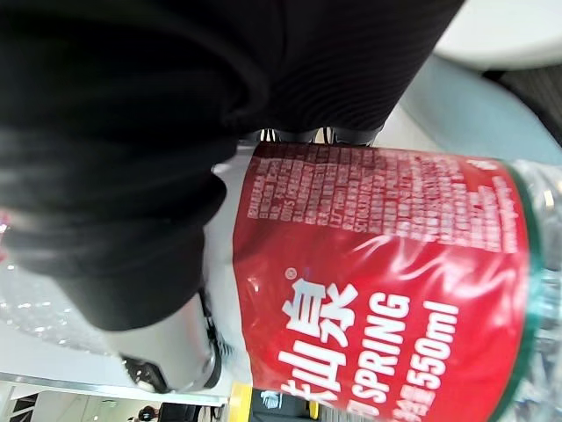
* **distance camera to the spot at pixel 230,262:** 7.2 cm.
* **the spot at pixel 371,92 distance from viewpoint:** 6.4 cm.
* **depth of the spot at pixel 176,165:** 4.8 cm.
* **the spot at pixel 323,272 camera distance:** 6.8 cm.
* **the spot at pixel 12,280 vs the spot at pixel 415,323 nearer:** The spot at pixel 415,323.
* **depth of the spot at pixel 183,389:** 8.2 cm.
